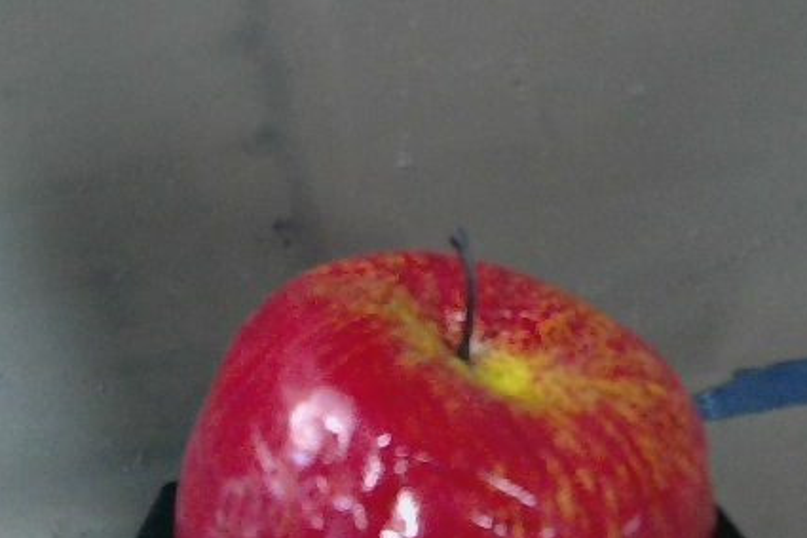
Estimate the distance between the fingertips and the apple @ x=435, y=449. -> It's 2.2 inches.
